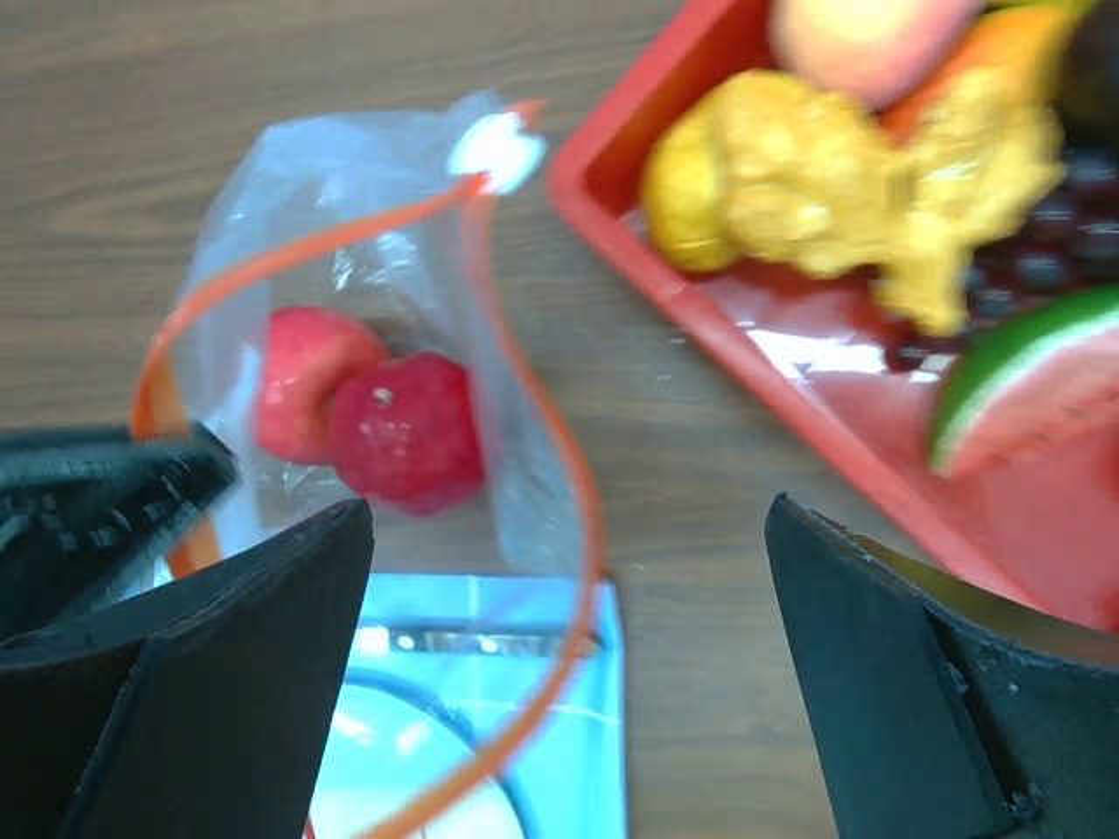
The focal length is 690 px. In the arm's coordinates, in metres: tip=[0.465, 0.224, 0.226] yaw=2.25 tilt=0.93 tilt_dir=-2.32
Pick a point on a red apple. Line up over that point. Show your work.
Red apple: pixel (320, 348)
Spot straight below the gripper: (648, 482)
Error right in the image ≈ -0.137 m
Error up in the image ≈ 0.061 m
Image right, in the arm's axes = (cos(yaw), sin(yaw)) = (cos(2.25), sin(2.25)) = (-0.628, 0.778)
Image up, in the arm's axes = (-sin(yaw), cos(yaw)) = (-0.778, -0.628)
Move = error right × image right + error up × image up = -0.137 × (-0.628, 0.778) + 0.061 × (-0.778, -0.628) = (0.039, -0.145) m
Target = tip + move = (0.465, 0.224) + (0.039, -0.145) = (0.504, 0.079) m
Length of the move = √(0.039² + (-0.145)²) = 0.150 m
Lined up already (within 0.02 m)? 0.150 ≥ 0.02, so no
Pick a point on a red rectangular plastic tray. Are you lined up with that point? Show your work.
Red rectangular plastic tray: pixel (1027, 532)
Spot straight below the gripper: (648, 482)
Error right in the image ≈ 0.178 m
Error up in the image ≈ -0.023 m
Image right, in the arm's axes = (cos(yaw), sin(yaw)) = (cos(2.25), sin(2.25)) = (-0.628, 0.778)
Image up, in the arm's axes = (-sin(yaw), cos(yaw)) = (-0.778, -0.628)
Move = error right × image right + error up × image up = 0.178 × (-0.628, 0.778) + (-0.023) × (-0.778, -0.628) = (-0.094, 0.153) m
Target = tip + move = (0.465, 0.224) + (-0.094, 0.153) = (0.371, 0.377) m
Length of the move = √((-0.094)² + 0.153²) = 0.180 m
Lined up (within 0.02 m)? 0.180 ≥ 0.02, so no
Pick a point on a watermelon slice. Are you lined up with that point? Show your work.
Watermelon slice: pixel (1035, 383)
Spot straight below the gripper: (648, 482)
Error right in the image ≈ 0.166 m
Error up in the image ≈ 0.043 m
Image right, in the arm's axes = (cos(yaw), sin(yaw)) = (cos(2.25), sin(2.25)) = (-0.628, 0.778)
Image up, in the arm's axes = (-sin(yaw), cos(yaw)) = (-0.778, -0.628)
Move = error right × image right + error up × image up = 0.166 × (-0.628, 0.778) + 0.043 × (-0.778, -0.628) = (-0.138, 0.102) m
Target = tip + move = (0.465, 0.224) + (-0.138, 0.102) = (0.327, 0.326) m
Length of the move = √((-0.138)² + 0.102²) = 0.172 m
Lined up (within 0.02 m)? 0.172 ≥ 0.02, so no
